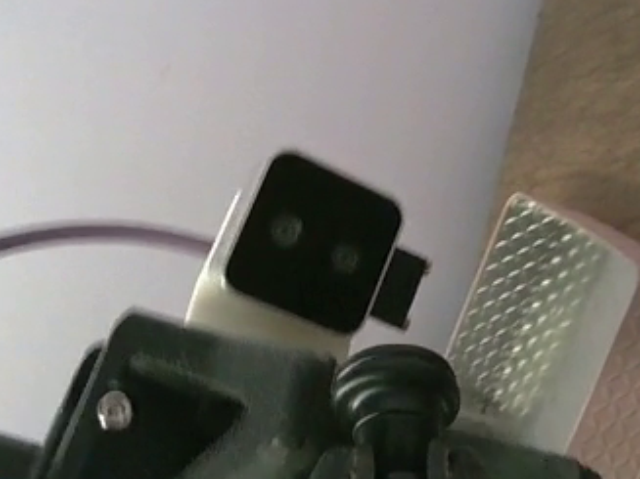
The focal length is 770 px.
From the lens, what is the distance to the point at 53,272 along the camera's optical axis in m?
0.652

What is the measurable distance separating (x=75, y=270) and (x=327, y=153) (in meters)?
0.239

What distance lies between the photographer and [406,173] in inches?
28.13

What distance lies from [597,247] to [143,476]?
0.402m

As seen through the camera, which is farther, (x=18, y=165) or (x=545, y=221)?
(x=18, y=165)

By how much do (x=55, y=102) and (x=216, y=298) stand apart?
0.516 metres

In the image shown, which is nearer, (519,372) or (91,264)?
(519,372)

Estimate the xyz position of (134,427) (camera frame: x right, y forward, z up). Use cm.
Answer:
(-3.7, 15.7, -3.7)

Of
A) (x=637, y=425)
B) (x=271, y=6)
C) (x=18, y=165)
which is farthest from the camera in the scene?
(x=271, y=6)

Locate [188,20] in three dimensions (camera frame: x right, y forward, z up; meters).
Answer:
(-0.114, 0.678, 0.193)

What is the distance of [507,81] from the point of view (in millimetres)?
740

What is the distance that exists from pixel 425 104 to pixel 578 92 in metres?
0.182

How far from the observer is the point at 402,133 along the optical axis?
28.21 inches

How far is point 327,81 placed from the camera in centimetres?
70.3

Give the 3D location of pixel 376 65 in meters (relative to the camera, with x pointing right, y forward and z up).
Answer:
(0.054, 0.713, 0.164)

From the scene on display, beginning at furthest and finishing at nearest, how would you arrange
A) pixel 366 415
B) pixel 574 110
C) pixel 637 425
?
pixel 574 110, pixel 637 425, pixel 366 415

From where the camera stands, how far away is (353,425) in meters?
0.102

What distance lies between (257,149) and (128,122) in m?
0.112

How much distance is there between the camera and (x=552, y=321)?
20.44 inches

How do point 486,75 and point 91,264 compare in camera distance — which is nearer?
point 91,264

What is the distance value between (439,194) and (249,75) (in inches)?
8.18

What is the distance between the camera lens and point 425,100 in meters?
0.722

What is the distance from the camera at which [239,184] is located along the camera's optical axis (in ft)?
2.244
